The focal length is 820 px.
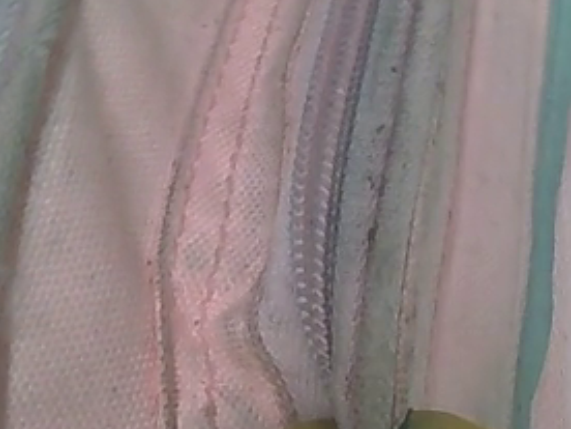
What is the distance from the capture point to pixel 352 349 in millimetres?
93

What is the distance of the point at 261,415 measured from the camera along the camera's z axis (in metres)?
0.102

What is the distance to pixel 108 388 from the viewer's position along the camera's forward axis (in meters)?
0.102

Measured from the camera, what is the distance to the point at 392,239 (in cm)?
9.7

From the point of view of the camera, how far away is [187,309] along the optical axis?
107 mm

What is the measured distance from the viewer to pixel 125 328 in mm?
104

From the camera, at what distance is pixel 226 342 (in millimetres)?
106
